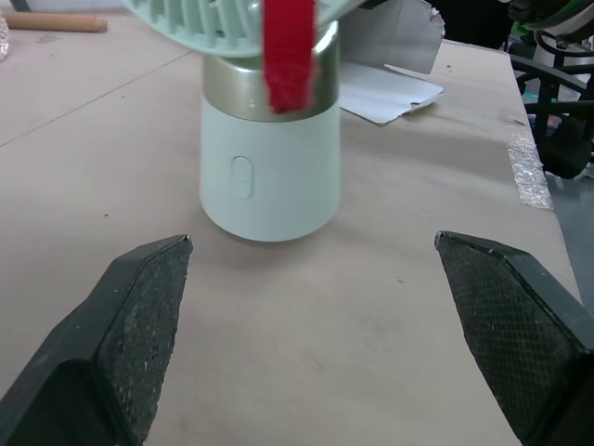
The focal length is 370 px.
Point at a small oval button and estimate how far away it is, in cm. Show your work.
Location: (242, 167)
Edges: (242, 157), (242, 199)
Size in pixels = 199 - 157 = 42 px
Actual size ~ 2.1 cm
Distance from the camera = focal length * actual size / size in pixels = 370 * 2.1 / 42 = 18.5 cm
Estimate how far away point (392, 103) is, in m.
0.379
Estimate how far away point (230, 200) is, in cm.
18.7
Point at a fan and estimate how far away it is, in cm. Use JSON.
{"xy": [269, 163], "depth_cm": 17.2}
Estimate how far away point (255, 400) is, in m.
0.145
